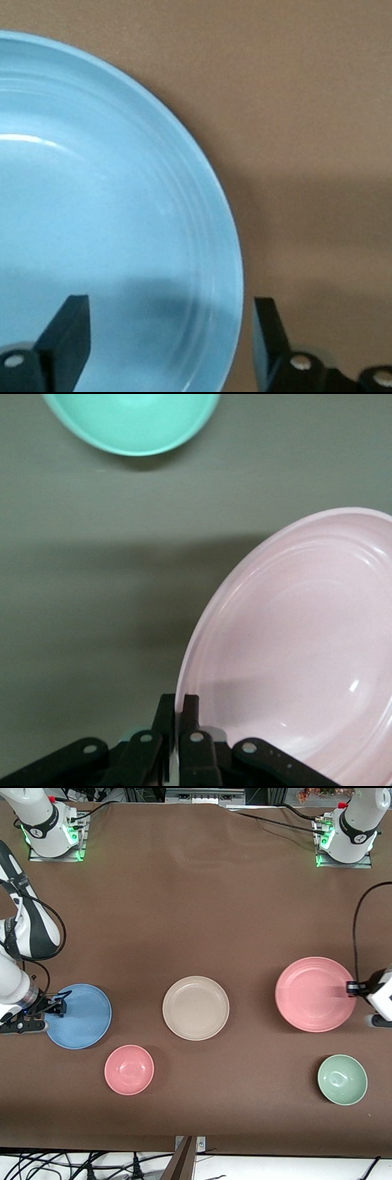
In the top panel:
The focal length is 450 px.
Question: The blue plate at (4, 225) — how far ahead of the fingertips along the approach axis?
[1] 18 mm [2] 31 mm
Answer: 2

Question: Homework: given the wrist camera view, must the robot's hand move up or down to point directly at the blue plate at (4, 225)?
[1] down [2] up
Answer: 2

Question: Right or left: which way to slide the gripper toward the blue plate at (4, 225)?
[1] left [2] right
Answer: 1

